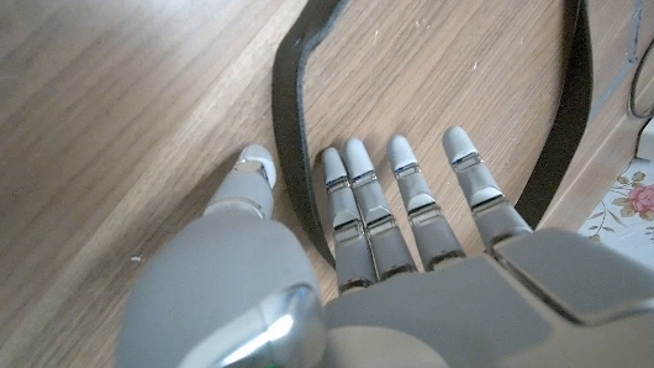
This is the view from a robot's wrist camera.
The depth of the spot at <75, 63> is 116 mm.
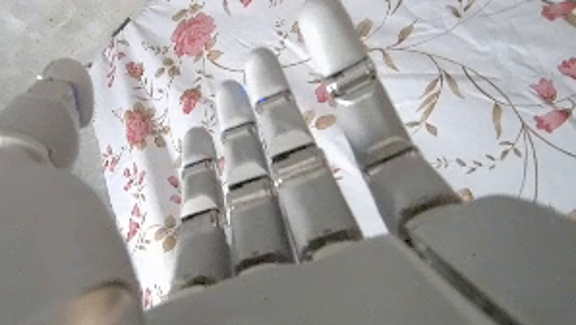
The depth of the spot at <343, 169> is 528 mm.
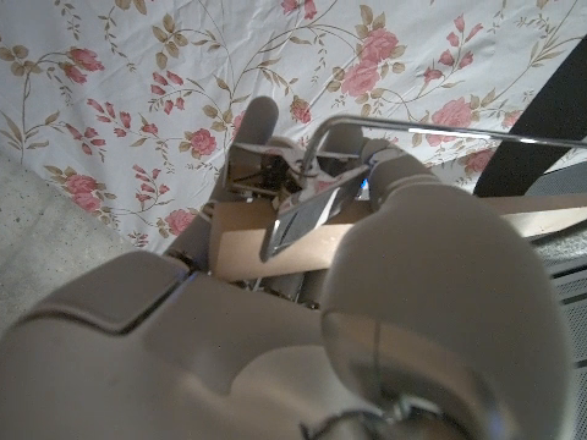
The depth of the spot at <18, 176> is 578 mm.
